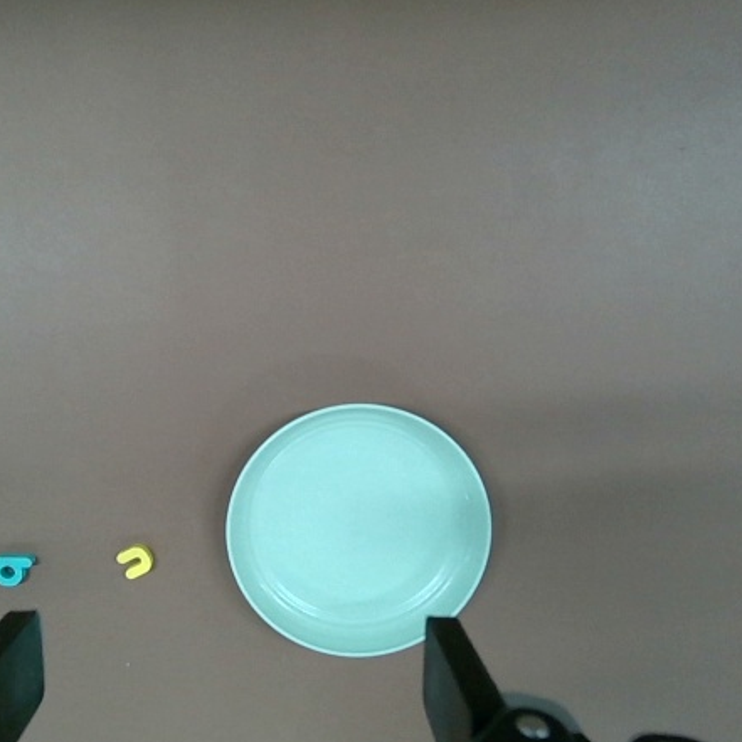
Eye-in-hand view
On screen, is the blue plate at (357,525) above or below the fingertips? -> above
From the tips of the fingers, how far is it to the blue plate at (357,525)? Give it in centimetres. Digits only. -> 35.3
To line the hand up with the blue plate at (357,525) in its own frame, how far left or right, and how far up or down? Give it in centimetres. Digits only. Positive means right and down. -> (7.3, 8.3)
